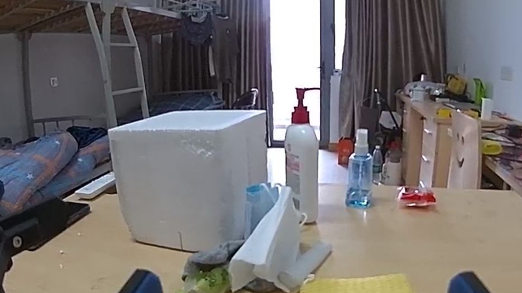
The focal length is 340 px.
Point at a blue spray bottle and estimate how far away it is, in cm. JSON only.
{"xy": [358, 175], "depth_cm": 55.9}
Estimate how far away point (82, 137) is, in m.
1.780
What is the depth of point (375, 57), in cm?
351.3
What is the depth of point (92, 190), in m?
0.589
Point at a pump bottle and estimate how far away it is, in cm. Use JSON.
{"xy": [301, 158], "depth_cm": 48.1}
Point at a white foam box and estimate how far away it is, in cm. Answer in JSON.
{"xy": [187, 175], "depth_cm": 38.9}
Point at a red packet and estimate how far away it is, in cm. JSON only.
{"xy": [417, 197], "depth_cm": 54.9}
